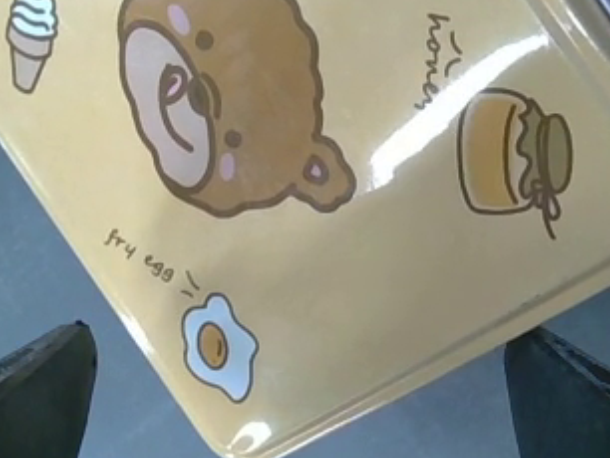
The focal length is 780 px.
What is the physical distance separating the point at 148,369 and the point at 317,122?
0.460ft

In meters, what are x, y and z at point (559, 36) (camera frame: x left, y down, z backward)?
(-0.037, -0.028, -0.114)

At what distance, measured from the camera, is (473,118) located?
0.123 metres

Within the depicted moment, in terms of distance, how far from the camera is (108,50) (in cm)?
15.5

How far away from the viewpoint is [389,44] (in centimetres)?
12.7

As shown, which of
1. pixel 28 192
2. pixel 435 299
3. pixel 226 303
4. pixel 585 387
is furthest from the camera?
pixel 28 192

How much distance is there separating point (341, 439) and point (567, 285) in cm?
11.2

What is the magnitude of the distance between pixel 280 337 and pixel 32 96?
0.242ft

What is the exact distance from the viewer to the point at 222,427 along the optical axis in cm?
16.4

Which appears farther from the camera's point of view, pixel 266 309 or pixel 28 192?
pixel 28 192

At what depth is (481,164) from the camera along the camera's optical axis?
0.124 meters

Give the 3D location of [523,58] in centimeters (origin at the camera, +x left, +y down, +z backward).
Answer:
(-3.3, -2.6, -11.7)

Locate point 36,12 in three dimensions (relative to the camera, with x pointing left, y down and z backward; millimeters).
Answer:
(55, -44, -161)

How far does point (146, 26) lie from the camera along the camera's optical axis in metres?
0.149

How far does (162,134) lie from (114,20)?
24 mm

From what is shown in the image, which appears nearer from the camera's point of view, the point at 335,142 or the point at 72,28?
the point at 335,142

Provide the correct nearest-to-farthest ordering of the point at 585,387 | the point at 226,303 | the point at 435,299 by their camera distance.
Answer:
the point at 585,387
the point at 435,299
the point at 226,303

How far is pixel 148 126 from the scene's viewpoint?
15.4cm

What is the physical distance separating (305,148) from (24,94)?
0.068 meters

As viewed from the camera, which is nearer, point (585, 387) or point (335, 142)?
point (585, 387)

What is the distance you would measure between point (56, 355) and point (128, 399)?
0.451 ft

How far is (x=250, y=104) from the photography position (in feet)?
0.466

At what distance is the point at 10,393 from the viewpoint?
107 millimetres
